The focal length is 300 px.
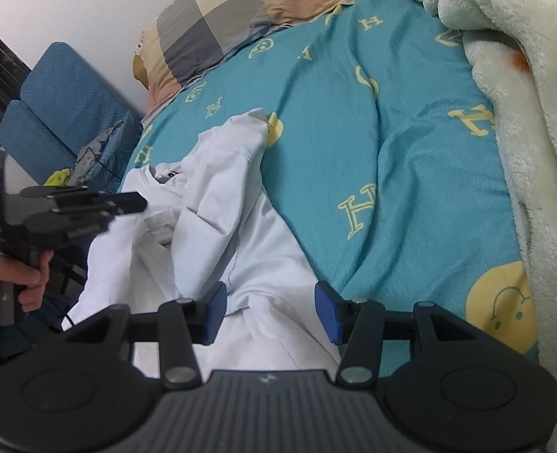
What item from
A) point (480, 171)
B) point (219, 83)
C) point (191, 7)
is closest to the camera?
point (480, 171)

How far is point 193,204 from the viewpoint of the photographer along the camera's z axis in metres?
0.302

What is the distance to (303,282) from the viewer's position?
0.729 feet

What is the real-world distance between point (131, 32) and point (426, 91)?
45.27 inches

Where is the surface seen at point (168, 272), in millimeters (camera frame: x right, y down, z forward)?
(-117, 49, 303)

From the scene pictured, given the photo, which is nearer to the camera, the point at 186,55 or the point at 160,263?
the point at 160,263

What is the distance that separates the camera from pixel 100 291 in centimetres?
40.4

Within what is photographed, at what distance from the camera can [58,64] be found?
90.0cm

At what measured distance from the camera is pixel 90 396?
4.3 cm

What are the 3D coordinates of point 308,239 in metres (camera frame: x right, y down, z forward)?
(0.026, 0.011, 0.264)

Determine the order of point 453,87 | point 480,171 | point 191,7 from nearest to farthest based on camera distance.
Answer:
1. point 480,171
2. point 453,87
3. point 191,7

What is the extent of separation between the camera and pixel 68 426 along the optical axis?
0.034 meters

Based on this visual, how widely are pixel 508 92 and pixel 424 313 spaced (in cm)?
15.5

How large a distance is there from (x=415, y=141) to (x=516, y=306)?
0.186 m

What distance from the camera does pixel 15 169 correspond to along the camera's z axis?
1.256 meters

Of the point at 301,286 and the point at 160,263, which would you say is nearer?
the point at 301,286

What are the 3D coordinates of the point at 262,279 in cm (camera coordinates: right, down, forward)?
(-1.2, 4.3, 24.0)

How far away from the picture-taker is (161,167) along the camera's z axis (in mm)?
484

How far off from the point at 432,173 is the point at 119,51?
126.1 cm

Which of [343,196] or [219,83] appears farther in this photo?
[219,83]

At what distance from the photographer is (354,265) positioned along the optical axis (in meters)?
0.221

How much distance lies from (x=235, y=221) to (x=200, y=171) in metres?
0.095

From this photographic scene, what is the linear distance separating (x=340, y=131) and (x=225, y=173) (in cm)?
13.9
